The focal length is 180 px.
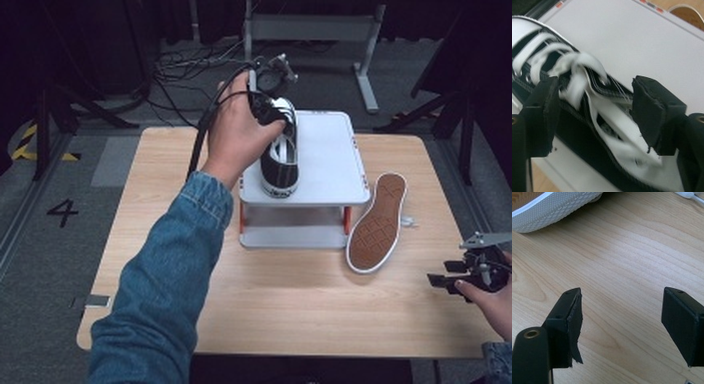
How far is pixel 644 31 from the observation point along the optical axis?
23.1 centimetres

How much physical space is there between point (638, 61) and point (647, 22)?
5.7 centimetres

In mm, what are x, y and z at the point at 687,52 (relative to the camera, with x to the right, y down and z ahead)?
(93, -52, 222)

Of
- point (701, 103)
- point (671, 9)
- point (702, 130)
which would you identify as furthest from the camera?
point (671, 9)

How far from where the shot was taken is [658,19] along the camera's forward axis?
23.6cm

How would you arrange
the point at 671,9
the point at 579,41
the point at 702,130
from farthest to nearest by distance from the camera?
the point at 671,9
the point at 579,41
the point at 702,130

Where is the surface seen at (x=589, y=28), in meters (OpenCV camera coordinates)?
(-0.025, -0.089, 0.233)

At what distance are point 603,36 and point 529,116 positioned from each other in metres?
0.179

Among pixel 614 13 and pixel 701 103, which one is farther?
pixel 614 13

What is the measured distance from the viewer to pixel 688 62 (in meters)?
0.218

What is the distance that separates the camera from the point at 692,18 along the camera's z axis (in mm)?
448

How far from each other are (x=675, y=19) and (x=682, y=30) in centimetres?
1.8

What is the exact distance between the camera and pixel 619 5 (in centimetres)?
24.4

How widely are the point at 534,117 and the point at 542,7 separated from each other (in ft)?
4.900

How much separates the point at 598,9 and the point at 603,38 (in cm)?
4.8

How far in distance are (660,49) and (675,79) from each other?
0.136ft

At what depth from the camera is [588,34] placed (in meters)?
0.231

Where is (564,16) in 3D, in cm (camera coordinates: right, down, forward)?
(-6.0, -11.1, 24.0)

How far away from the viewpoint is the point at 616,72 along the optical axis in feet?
0.702

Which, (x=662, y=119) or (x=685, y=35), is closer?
(x=662, y=119)

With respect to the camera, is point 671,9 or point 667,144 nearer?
point 667,144

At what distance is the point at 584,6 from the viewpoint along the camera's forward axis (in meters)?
0.245

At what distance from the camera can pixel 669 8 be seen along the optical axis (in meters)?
0.470
